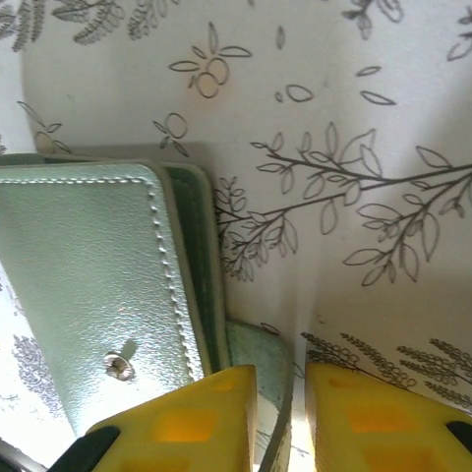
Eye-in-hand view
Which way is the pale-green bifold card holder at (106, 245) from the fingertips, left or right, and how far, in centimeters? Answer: 4 cm left
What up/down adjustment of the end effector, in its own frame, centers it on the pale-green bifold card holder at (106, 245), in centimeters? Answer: 3 cm up
